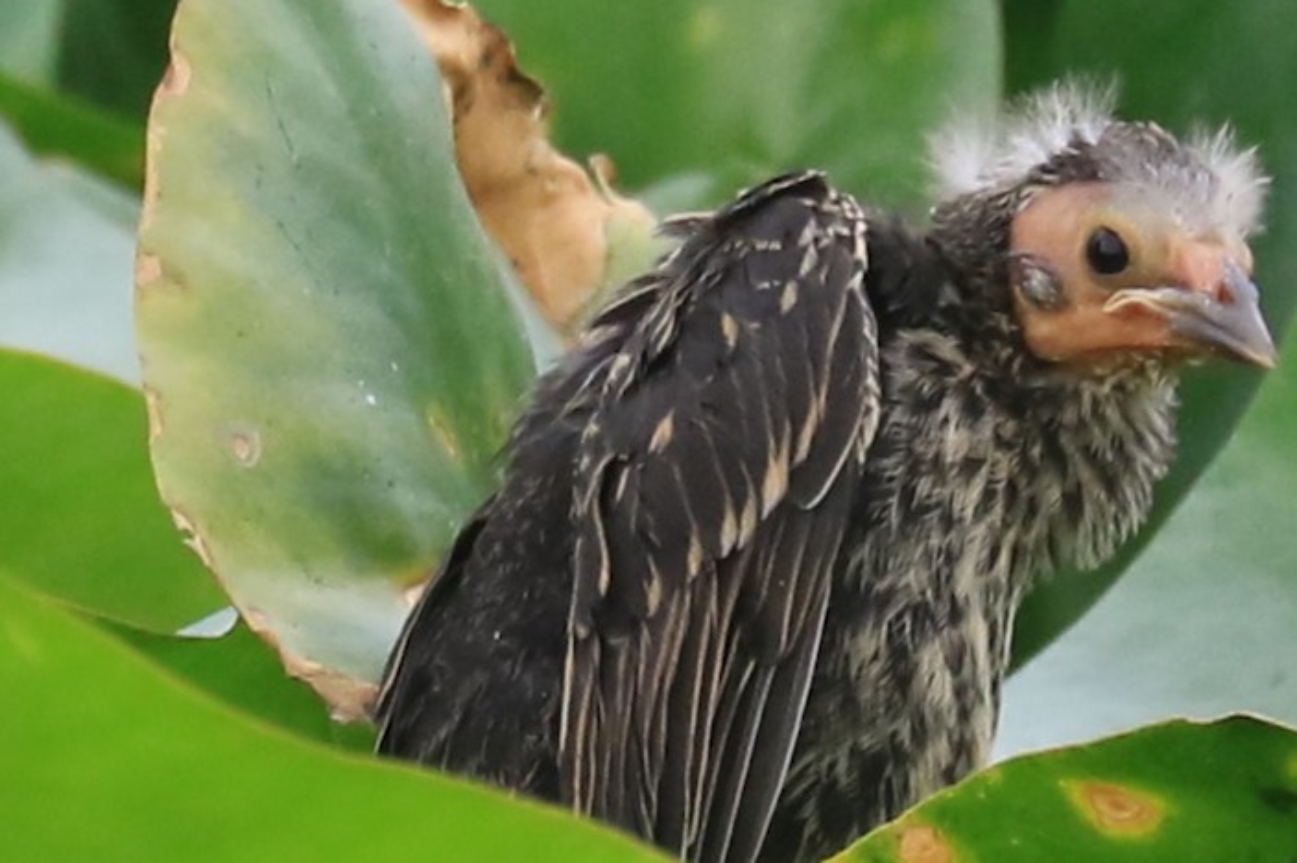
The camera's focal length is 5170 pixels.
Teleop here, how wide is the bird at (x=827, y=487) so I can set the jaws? I'd estimate 6.7 centimeters.
